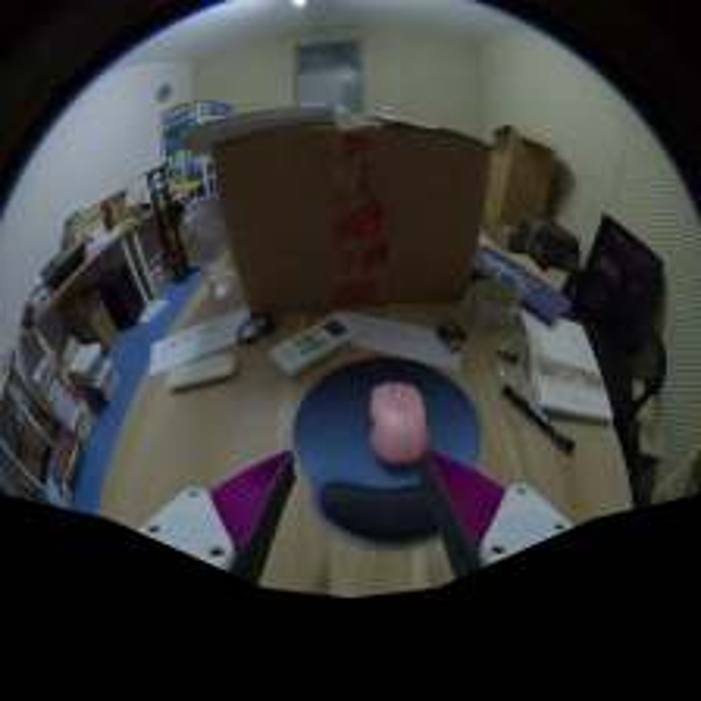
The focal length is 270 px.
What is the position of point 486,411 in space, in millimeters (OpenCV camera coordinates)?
(181, 82, 328)

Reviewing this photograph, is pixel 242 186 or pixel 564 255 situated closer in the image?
pixel 242 186

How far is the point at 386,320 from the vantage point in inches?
18.28

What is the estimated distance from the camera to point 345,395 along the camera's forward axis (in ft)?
1.144

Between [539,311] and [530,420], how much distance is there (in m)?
0.245

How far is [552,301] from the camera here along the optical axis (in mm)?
481

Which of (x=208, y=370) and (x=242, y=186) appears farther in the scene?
(x=208, y=370)

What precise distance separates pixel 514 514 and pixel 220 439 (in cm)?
32.8

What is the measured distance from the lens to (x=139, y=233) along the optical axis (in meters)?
1.796

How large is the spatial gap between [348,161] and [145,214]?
2.410 metres

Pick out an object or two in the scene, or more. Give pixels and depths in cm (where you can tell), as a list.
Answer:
- small pink computer mouse (395,417): 28.1 cm
- light grey keyboard-like slab (317,342): 40.4 cm
- black office chair (621,298)
- round dark blue mouse mat (402,470): 27.4 cm
- big brown cardboard box (345,208): 35.5 cm

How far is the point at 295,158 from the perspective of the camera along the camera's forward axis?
292 mm

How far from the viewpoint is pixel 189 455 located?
28.6cm

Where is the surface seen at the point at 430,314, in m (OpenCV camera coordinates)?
(0.142, -0.063, 0.476)

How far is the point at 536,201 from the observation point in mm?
1491

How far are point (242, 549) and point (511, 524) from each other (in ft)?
0.307

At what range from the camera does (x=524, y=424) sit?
1.009 feet

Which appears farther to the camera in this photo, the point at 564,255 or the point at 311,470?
the point at 564,255
